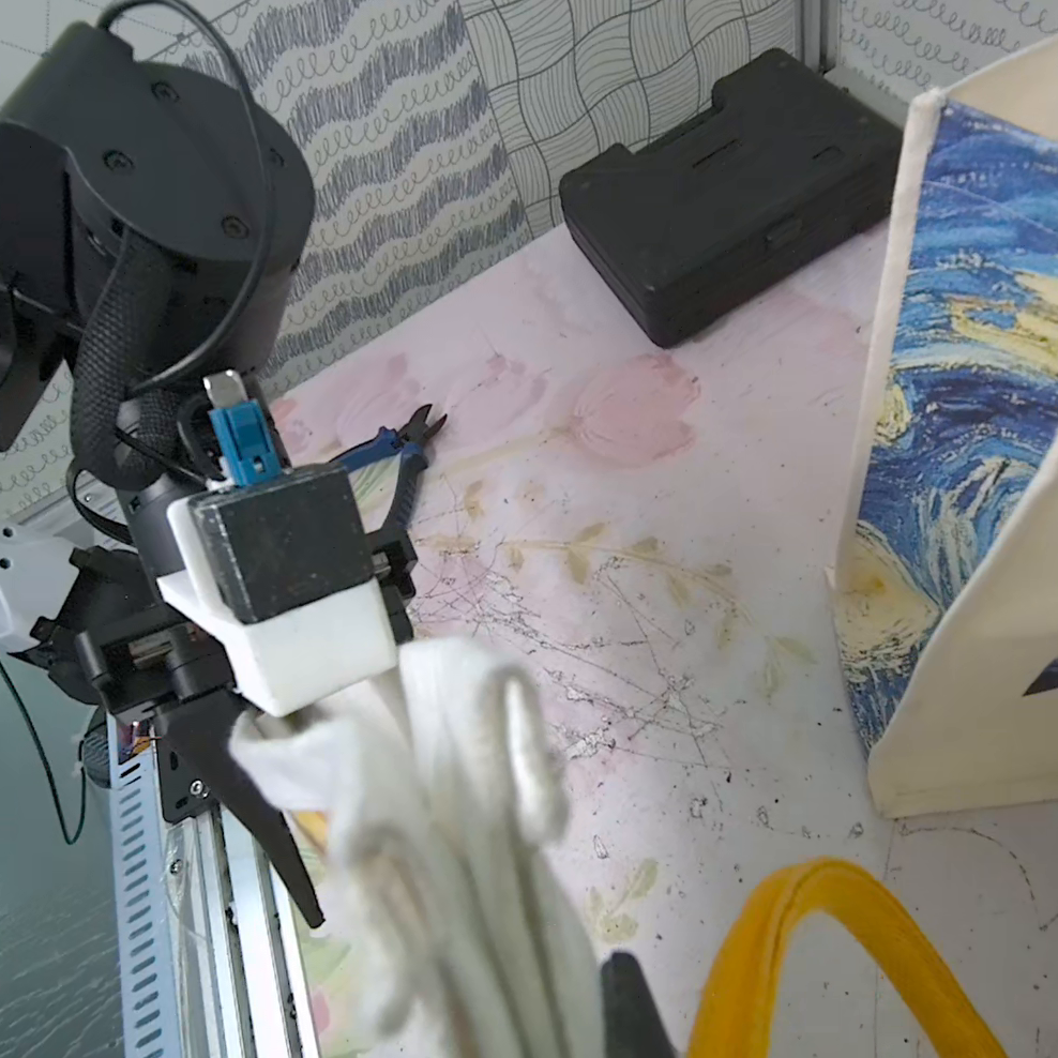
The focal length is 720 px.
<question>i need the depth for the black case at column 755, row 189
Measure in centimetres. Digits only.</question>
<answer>56.0</answer>
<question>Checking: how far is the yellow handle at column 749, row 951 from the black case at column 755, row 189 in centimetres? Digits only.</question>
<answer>58.0</answer>
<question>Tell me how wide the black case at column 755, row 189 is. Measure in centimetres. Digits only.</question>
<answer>16.0</answer>
